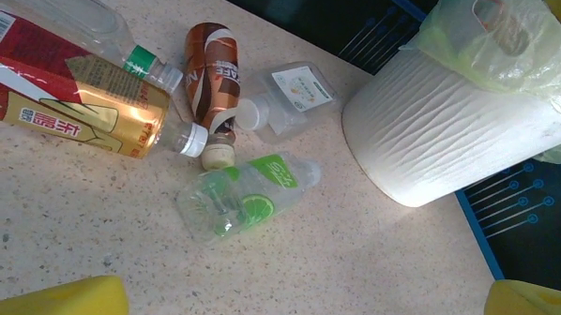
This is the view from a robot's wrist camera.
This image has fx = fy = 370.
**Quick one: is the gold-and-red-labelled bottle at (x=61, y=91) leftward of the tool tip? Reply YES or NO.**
YES.

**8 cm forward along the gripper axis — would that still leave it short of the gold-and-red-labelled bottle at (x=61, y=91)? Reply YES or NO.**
YES.

